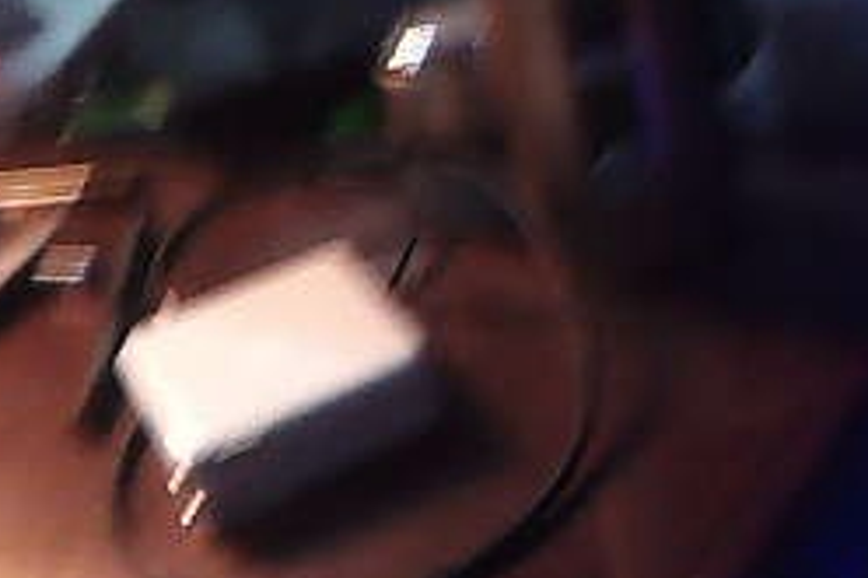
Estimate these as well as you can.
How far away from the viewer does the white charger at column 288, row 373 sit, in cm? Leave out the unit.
46.8
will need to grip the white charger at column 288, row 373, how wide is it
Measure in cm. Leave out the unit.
8.4
